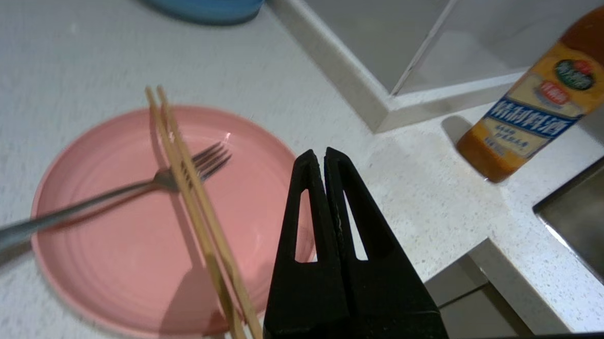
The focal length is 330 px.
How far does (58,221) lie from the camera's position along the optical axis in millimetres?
209

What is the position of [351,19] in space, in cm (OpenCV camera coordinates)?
(6.1, -18.6, 41.7)

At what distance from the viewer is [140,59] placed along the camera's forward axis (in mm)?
362

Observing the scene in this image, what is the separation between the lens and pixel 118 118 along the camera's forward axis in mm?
271

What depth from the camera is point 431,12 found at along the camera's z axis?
330 mm

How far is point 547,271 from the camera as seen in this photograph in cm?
36.6

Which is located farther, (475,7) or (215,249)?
(475,7)

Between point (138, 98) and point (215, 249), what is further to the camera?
point (138, 98)

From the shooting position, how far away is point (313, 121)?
0.39m

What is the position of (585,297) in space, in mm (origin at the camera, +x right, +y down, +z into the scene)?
(310, 140, 358)

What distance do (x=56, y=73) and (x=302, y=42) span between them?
302mm

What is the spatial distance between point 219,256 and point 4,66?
26.7 cm

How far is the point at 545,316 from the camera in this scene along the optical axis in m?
0.34

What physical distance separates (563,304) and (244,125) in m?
0.38

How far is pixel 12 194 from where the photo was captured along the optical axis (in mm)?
231

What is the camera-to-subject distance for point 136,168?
0.880 ft

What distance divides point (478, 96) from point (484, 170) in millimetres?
149

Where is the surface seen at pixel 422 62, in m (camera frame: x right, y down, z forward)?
(0.131, -0.117, 0.367)

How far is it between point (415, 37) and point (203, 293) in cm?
31.8

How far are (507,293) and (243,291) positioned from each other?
31.4 cm

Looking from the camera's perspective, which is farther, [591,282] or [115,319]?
[591,282]

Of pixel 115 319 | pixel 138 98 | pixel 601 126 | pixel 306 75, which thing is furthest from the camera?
pixel 601 126

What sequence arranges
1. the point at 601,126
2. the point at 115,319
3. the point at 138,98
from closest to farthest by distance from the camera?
the point at 115,319
the point at 138,98
the point at 601,126
